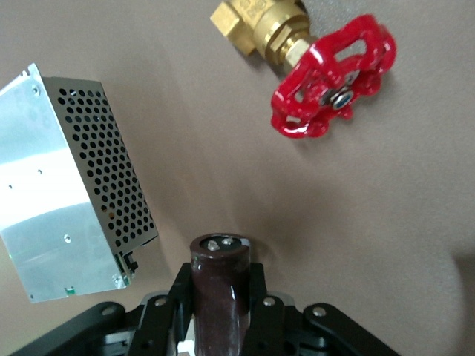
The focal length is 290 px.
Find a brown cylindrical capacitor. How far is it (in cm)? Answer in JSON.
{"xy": [220, 255], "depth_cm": 13.3}
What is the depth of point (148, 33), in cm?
16.2
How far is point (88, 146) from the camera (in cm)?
16.3
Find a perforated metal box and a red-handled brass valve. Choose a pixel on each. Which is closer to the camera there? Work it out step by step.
Perforated metal box: pixel (75, 216), depth ≈ 16.2 cm
Red-handled brass valve: pixel (320, 88), depth ≈ 9.7 cm
Compare the depths: 9.7 < 16.2
Closer: red-handled brass valve
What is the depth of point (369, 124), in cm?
13.1
